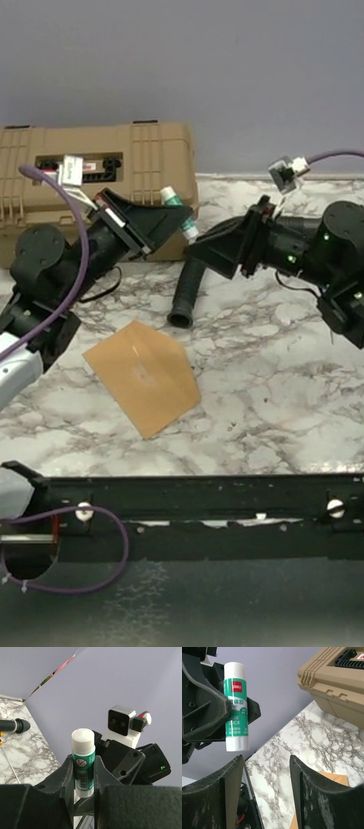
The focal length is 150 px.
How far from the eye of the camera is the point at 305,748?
0.590 metres

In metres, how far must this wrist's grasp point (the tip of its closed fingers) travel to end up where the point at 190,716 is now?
0.093

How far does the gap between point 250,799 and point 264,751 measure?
23.6 centimetres

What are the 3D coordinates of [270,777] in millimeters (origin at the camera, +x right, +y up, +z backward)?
(-10, -163, -613)

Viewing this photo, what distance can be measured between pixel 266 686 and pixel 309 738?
11.85 inches

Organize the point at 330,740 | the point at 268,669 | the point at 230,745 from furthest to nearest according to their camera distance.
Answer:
the point at 268,669 > the point at 330,740 > the point at 230,745

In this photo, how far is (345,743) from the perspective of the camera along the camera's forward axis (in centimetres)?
49.6

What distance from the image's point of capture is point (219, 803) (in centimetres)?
7.8

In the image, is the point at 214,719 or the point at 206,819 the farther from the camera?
the point at 214,719

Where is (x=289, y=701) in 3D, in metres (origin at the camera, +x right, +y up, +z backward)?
(0.081, 0.184, -0.749)

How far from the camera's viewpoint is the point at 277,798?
0.531 m

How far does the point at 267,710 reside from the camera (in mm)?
737

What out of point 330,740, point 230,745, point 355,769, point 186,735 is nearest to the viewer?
point 230,745

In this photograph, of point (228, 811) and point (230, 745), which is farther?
point (230, 745)

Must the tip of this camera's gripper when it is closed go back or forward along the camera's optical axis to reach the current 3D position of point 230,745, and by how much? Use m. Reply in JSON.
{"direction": "back", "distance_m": 0.030}

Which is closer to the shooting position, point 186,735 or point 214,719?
point 214,719

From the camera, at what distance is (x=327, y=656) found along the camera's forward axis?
17.95 inches

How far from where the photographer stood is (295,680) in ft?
2.320

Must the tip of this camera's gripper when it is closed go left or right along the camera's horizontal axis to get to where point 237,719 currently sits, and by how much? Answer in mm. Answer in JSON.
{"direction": "left", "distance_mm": 21}

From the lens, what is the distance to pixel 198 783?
79 mm

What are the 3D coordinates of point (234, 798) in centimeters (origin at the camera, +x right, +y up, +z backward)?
(-2.8, -4.5, -10.8)

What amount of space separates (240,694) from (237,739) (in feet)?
0.120

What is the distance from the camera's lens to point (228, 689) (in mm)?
120

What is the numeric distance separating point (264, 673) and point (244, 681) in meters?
0.572

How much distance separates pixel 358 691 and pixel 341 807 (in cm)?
35.1

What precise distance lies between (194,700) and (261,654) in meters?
0.534

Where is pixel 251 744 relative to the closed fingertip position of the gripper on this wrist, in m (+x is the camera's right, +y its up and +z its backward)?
(-0.109, -0.013, -0.653)
